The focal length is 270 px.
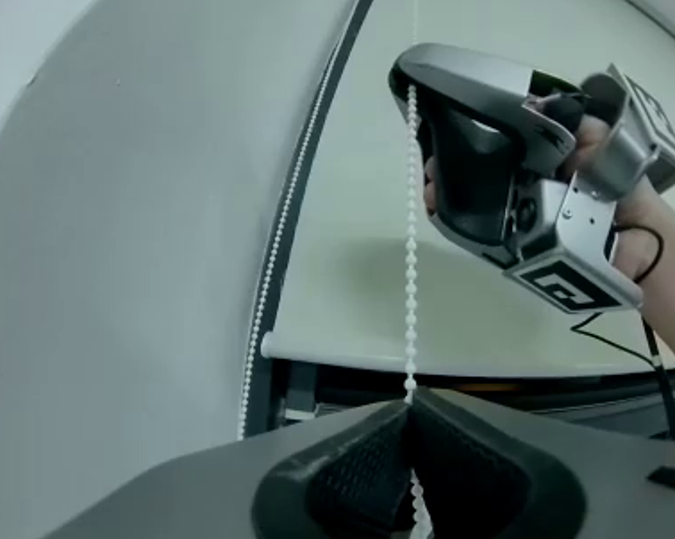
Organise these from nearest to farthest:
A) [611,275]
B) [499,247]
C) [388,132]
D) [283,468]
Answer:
[283,468], [611,275], [499,247], [388,132]

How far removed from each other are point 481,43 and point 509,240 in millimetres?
372

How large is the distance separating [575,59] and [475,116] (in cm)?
46.4

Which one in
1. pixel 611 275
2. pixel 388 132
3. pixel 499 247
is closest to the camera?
pixel 611 275

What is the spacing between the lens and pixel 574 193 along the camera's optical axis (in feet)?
0.330

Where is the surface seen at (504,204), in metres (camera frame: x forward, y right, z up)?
(0.137, 0.098, 0.040)

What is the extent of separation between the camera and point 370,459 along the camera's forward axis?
73 mm

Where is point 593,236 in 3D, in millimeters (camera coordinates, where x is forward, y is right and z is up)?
(96, 127, 17)

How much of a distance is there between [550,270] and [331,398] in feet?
0.890

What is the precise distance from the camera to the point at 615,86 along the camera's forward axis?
85 mm

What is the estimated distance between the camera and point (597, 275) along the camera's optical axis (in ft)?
0.309

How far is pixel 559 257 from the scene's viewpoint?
0.338ft

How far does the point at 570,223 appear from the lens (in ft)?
0.328

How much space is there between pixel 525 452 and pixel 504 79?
165 millimetres

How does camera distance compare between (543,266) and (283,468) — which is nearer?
(283,468)

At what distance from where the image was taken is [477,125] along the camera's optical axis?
131 mm

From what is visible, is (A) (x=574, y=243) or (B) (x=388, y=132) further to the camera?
(B) (x=388, y=132)

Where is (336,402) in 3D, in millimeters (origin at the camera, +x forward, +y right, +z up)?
(302, -6, -155)

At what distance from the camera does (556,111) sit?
9.9 cm

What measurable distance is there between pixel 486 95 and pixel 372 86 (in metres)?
0.220

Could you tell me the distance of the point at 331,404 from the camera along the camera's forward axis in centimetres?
30.1

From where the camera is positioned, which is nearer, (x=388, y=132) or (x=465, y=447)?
(x=465, y=447)
